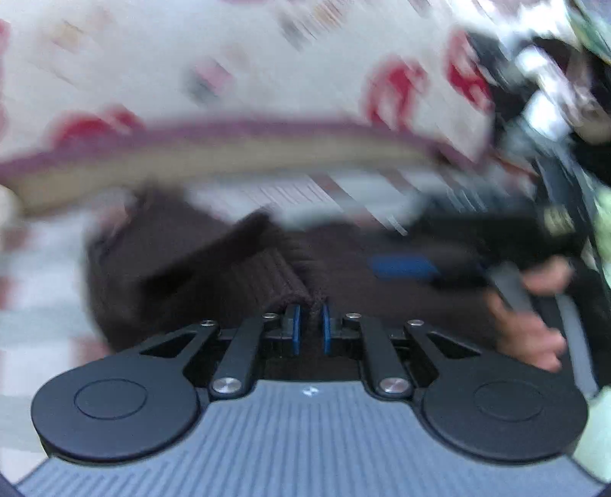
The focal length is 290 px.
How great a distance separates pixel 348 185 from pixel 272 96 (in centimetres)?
23.1

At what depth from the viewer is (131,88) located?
1.143 ft

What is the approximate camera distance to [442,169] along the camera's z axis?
2.383ft

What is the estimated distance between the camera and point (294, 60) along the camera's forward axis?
44.8cm

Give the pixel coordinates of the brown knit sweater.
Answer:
[228, 267]

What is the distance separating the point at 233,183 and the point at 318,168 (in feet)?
0.62

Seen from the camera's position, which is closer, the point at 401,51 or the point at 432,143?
the point at 401,51

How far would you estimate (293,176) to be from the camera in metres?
0.57

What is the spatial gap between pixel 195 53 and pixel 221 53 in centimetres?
4.4

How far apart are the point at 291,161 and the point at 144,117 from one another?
0.997ft

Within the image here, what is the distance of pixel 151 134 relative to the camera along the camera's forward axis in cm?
41.1

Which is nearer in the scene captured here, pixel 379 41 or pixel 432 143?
pixel 379 41

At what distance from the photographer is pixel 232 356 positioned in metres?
0.08

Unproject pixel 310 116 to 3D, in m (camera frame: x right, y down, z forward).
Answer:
(0.001, -0.245, 0.524)

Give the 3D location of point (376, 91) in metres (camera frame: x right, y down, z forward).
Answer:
(0.144, -0.325, 0.548)

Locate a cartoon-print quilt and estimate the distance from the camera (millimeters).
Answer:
(228, 57), 396 millimeters

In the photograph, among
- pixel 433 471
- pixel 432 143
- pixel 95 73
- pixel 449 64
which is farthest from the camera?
pixel 432 143

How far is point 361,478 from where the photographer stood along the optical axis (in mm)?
38

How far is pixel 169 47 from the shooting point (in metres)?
0.34
